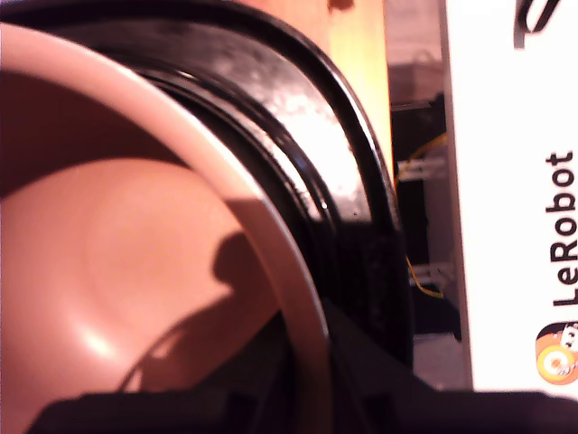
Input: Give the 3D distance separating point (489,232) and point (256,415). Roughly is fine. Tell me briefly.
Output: My estimate is 21 cm.
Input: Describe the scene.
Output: A pinkish bowl or cup sits over a shiny black round dish on the left, with dark gripper parts blurred along the bottom edge. On the right is a white board with the LeRobot name and an orange logo. Between them are a strip of light wood and some dark parts with thin yellow wires.
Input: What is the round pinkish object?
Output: It looks like a pinkish bowl or cup, seen from above.
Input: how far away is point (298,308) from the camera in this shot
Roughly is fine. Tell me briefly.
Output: About 10 cm from the camera.
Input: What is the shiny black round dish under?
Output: The pinkish bowl or cup.
